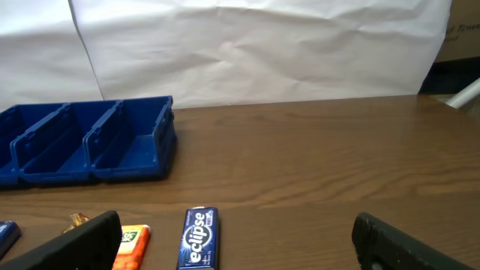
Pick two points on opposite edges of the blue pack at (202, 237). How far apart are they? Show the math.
Physical size ≈ 3.9 cm
Edge pixels: (181, 237), (218, 238)
Size in the image = √((218 − 181)² + (238 − 237)²) = 37 px
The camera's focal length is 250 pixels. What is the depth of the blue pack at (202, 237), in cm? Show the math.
Depth = focal length × physical size ÷ size in the image = 250 × 3.9 ÷ 37 = 26.4 cm
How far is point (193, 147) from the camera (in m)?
0.465
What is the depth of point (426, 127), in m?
0.493
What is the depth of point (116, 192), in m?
0.366
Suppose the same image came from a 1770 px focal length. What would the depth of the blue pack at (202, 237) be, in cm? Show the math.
Depth = focal length × physical size ÷ size in the image = 1770 × 3.9 ÷ 37 = 186.6 cm
